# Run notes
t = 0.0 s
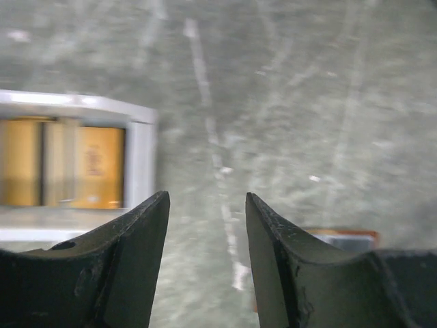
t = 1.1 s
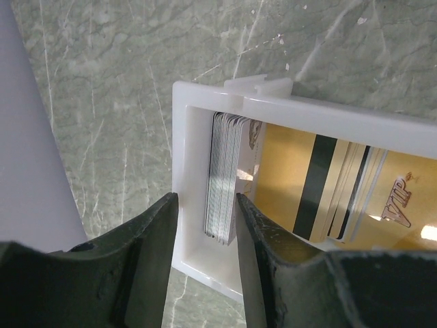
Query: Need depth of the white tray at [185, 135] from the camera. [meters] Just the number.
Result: 0.137
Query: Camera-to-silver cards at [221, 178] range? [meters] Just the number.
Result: 0.161
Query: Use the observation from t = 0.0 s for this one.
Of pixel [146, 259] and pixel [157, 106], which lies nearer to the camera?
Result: pixel [146, 259]
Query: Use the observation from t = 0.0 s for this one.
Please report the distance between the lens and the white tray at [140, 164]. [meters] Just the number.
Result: 0.268
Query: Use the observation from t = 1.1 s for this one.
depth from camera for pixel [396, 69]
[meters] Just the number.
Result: 0.147
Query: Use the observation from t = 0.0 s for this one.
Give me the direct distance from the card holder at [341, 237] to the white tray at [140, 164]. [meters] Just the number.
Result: 0.261
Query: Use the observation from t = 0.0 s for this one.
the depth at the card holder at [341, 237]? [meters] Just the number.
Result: 0.337
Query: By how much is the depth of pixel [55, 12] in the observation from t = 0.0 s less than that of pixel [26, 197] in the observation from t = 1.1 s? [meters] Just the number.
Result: 0.064
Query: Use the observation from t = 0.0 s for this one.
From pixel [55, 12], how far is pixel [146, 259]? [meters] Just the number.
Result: 0.302
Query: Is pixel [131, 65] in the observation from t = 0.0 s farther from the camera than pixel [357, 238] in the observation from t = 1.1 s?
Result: yes
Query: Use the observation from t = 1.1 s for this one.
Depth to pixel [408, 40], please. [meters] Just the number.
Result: 0.141
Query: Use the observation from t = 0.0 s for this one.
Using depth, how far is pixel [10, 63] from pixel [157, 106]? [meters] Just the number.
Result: 0.155
